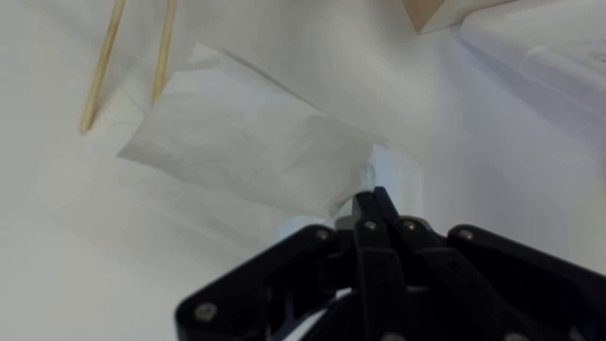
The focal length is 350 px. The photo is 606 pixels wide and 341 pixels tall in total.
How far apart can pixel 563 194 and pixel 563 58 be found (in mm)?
115

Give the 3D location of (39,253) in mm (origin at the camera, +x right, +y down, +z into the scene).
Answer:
(-162, 50, 212)

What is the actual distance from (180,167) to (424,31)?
209 mm

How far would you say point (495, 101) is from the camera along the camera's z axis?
0.274 m

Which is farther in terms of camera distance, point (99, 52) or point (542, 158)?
point (542, 158)

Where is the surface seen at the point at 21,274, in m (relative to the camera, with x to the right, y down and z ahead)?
(-0.171, 0.062, 0.209)

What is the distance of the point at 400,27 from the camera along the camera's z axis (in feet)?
0.889

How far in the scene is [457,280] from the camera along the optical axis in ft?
0.299

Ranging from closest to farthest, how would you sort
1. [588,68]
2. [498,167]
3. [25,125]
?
[588,68]
[25,125]
[498,167]

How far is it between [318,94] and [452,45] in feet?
0.385

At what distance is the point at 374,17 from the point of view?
0.882 feet

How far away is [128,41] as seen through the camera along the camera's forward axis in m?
0.238

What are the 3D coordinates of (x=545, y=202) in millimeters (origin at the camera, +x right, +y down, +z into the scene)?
(184, 24, 267)

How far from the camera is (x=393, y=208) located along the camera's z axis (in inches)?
5.72

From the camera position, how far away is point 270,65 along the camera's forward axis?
0.251 metres

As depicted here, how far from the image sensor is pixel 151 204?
225mm

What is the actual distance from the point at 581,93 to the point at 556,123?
99mm

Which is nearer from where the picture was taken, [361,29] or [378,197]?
[378,197]

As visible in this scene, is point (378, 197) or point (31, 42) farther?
point (31, 42)

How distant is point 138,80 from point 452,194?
0.236 meters

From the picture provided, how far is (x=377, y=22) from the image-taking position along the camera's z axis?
269 millimetres

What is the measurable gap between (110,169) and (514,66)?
10.68 inches

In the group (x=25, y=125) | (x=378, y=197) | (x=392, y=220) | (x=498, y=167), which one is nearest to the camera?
(x=392, y=220)
